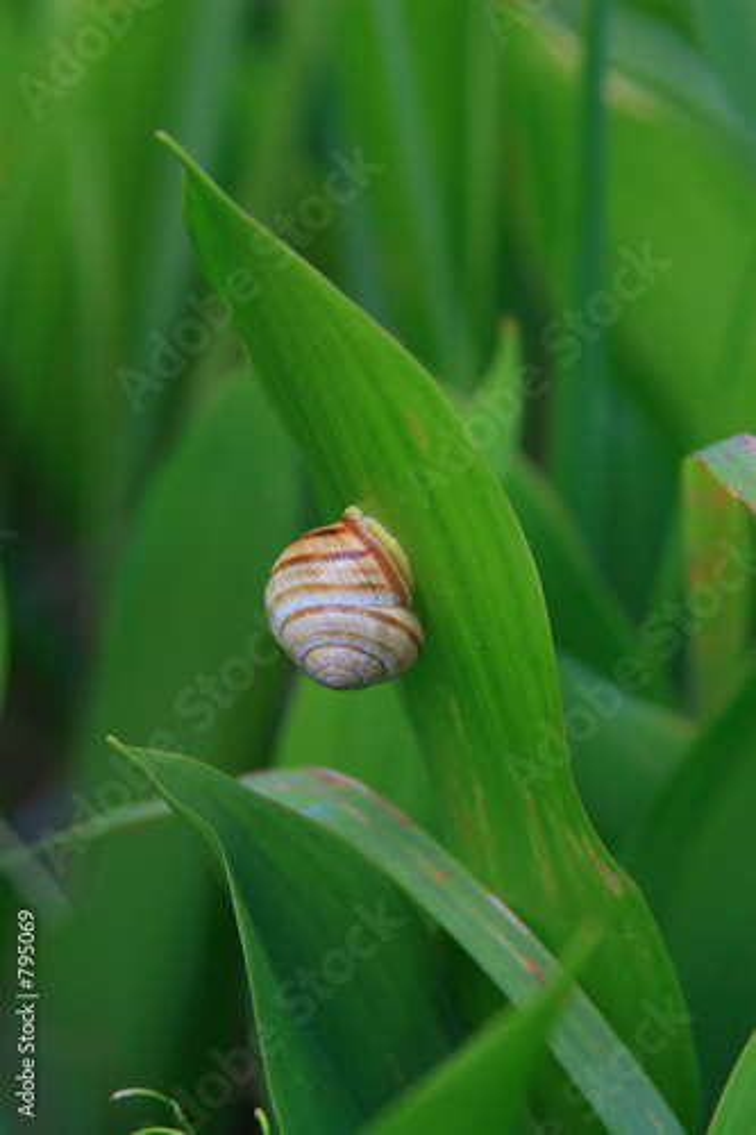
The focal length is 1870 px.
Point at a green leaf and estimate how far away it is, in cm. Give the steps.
Position in the image: (457, 607)
Opposite edges: (171, 144), (689, 1111)
Apparent span = √((689 − 171)² + (1111 − 144)²) = 1097 px
Physical span ≈ 12.7 cm
Distance = focal length × physical span ÷ apparent span = 1870 × 12.7 ÷ 1097 = 21.6 cm
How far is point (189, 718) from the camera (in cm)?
29.4
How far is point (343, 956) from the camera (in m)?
0.226
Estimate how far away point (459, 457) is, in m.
0.209
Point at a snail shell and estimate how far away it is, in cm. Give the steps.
Position in the image: (346, 604)
Opposite edges: (328, 525), (362, 686)
Apparent span = √((362 − 328)² + (686 − 525)²) = 165 px
Physical span ≈ 2.1 cm
Distance = focal length × physical span ÷ apparent span = 1870 × 2.1 ÷ 165 = 23.8 cm
